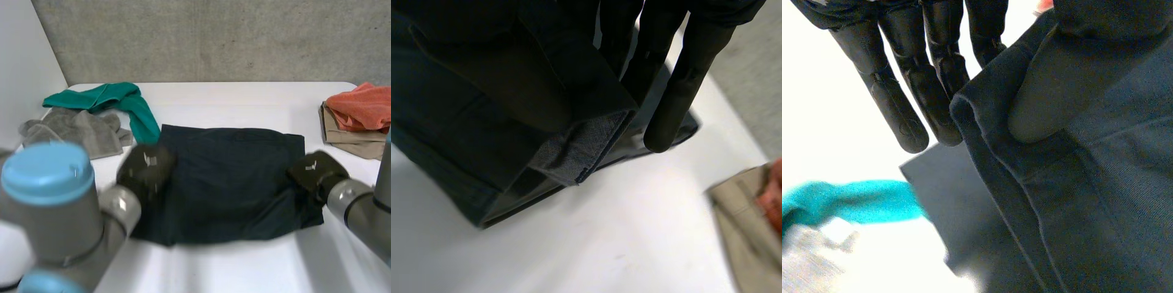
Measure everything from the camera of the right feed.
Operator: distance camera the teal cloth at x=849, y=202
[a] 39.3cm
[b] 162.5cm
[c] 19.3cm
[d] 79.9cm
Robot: a
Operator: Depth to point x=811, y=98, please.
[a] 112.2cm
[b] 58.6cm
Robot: b
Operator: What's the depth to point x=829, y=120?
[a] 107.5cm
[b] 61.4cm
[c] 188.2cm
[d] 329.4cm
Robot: b
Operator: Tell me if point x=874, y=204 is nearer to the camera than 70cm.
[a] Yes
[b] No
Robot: a
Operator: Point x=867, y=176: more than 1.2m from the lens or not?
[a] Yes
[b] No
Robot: b
